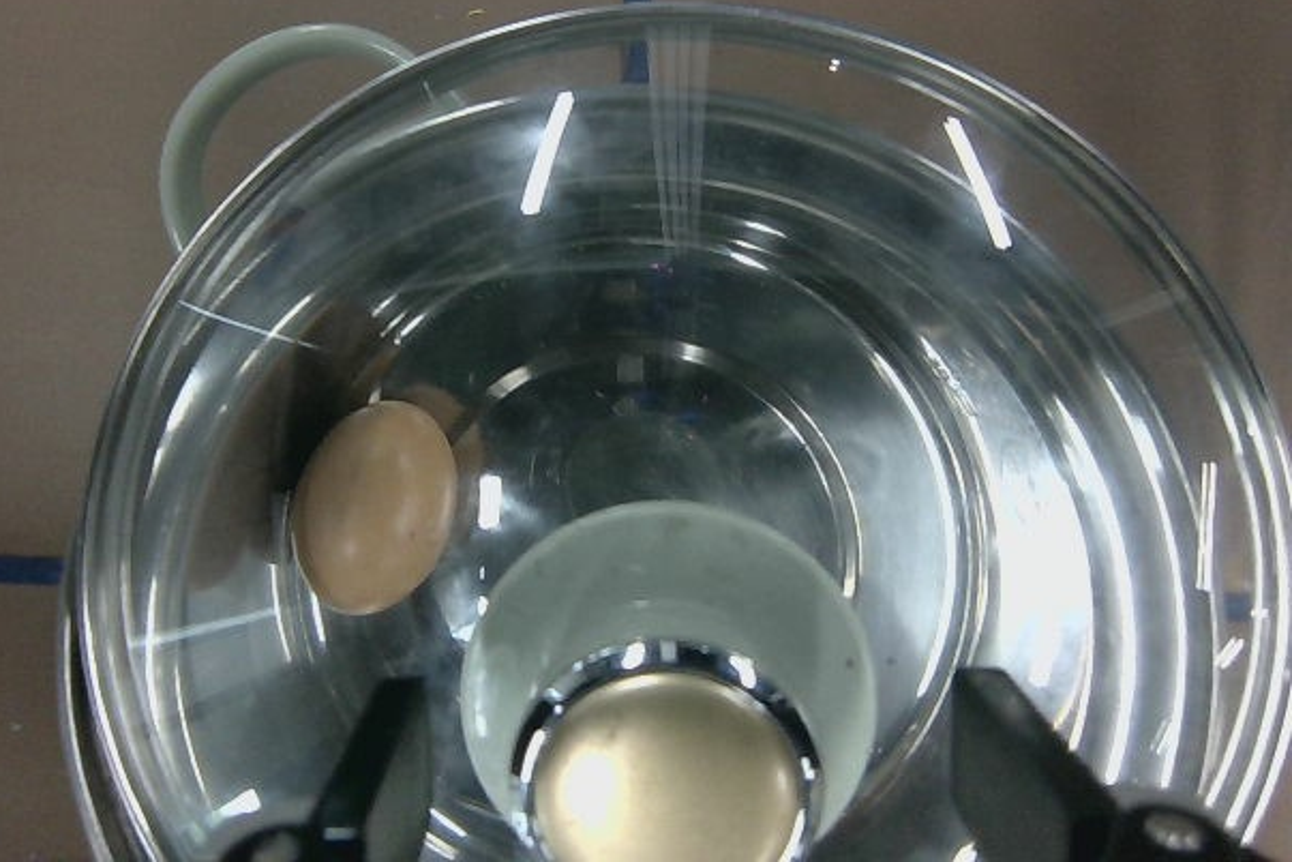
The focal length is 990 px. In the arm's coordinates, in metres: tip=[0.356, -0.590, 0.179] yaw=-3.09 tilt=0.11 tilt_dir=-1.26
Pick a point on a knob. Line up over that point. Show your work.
Knob: at (660, 777)
Going straight down, the gripper lands at: (686, 713)
Offset right in the image ≈ -0.004 m
Offset up in the image ≈ -0.007 m
Image right, in the arm's axes = (cos(yaw), sin(yaw)) = (cos(-3.09), sin(-3.09)) = (-0.999, -0.052)
Image up, in the arm's axes = (-sin(yaw), cos(yaw)) = (0.052, -0.999)
Move = offset right * image right + offset up * image up = -0.004 * (-0.999, -0.052) + (-0.007) * (0.052, -0.999) = (0.004, 0.007) m
Goal = tip + move = (0.356, -0.590) + (0.004, 0.007) = (0.360, -0.583) m
Length of the move = sqrt(0.004^2 + 0.007^2) = 0.008 m
Lined up before moving (within 0.02 m)? 0.008 < 0.02, so yes
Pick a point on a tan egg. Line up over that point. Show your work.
Tan egg: at (376, 509)
Going straight down, the gripper lands at: (686, 713)
Offset right in the image ≈ -0.076 m
Offset up in the image ≈ 0.020 m
Image right, in the arm's axes = (cos(yaw), sin(yaw)) = (cos(-3.09), sin(-3.09)) = (-0.999, -0.052)
Image up, in the arm's axes = (-sin(yaw), cos(yaw)) = (0.052, -0.999)
Move = offset right * image right + offset up * image up = -0.076 * (-0.999, -0.052) + 0.020 * (0.052, -0.999) = (0.077, -0.016) m
Goal = tip + move = (0.356, -0.590) + (0.077, -0.016) = (0.433, -0.606) m
Length of the move = sqrt(0.077^2 + (-0.016)^2) = 0.079 m
Lined up before moving (within 0.02 m)? 0.079 >= 0.02, so no
